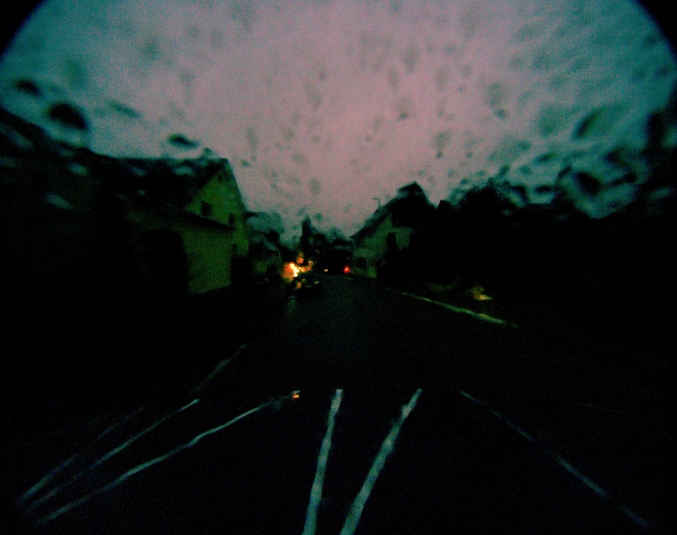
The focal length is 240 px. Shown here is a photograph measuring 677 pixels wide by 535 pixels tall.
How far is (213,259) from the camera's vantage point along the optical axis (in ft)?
37.5

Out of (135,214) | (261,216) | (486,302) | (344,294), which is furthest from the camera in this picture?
(261,216)

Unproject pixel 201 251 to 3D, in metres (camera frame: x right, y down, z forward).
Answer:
(-5.97, -0.80, 10.23)

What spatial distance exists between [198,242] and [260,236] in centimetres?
1535

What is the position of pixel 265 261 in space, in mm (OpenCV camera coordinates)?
(-7364, -905, 23476)

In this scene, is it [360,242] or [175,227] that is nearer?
[175,227]

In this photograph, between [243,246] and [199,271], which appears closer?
[199,271]

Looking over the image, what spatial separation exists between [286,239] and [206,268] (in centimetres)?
3266

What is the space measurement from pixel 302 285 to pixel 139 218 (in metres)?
9.22

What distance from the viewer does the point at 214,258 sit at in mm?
11468

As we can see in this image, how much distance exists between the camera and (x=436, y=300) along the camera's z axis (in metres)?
11.4

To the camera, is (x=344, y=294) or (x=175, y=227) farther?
(x=344, y=294)

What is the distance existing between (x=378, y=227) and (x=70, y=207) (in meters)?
22.6

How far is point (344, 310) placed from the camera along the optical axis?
9.58 m

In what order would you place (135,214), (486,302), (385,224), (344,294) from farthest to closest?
(385,224)
(344,294)
(486,302)
(135,214)

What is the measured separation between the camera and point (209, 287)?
1109 cm

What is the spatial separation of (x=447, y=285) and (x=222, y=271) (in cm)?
1169

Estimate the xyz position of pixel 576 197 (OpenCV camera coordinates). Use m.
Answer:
(14.94, -4.59, 15.02)

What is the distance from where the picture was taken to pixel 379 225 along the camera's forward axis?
23356 mm

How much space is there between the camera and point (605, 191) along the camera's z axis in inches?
216

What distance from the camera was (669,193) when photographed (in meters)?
8.82

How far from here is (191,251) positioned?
952 centimetres

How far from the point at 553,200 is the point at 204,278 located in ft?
69.9
